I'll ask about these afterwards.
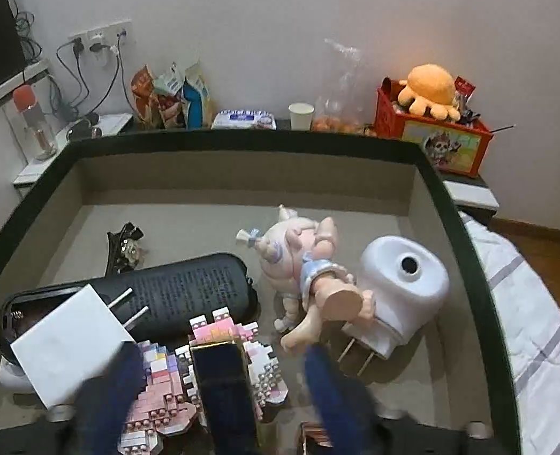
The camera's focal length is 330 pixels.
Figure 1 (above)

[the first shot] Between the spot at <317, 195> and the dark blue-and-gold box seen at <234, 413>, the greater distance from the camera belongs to the spot at <317, 195>.
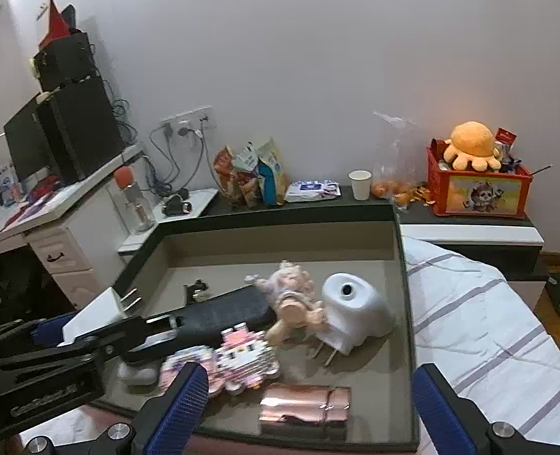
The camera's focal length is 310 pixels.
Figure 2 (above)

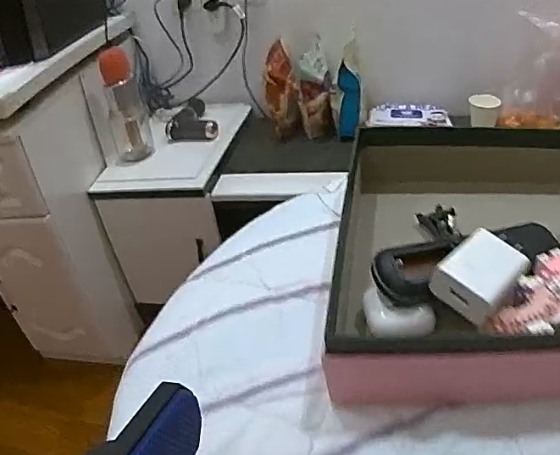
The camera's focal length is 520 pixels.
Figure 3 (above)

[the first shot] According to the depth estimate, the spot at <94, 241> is 22.0 centimetres from the camera.
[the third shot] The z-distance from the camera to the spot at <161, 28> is 126.7 centimetres.
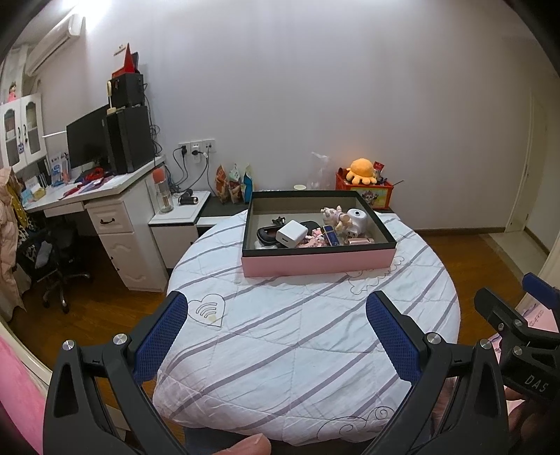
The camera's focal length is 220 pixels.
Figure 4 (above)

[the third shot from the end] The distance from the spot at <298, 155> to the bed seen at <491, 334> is 101.9 centimetres.
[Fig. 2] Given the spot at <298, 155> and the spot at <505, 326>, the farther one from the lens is the spot at <298, 155>.
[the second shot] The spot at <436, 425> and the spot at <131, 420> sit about 19.4 centimetres from each other.
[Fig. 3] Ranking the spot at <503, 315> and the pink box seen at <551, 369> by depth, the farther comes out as the spot at <503, 315>.
